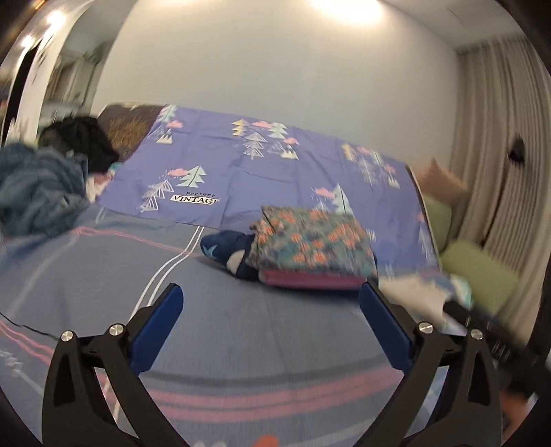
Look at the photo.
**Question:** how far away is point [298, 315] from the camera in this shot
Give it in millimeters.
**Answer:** 264 mm

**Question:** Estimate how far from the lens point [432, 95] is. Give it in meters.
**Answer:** 1.006 m

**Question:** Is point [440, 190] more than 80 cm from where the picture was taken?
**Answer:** yep

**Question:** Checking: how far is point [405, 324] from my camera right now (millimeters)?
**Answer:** 67 mm

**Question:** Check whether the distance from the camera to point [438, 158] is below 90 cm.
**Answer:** nope

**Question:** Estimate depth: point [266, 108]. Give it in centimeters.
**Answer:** 103.0 cm

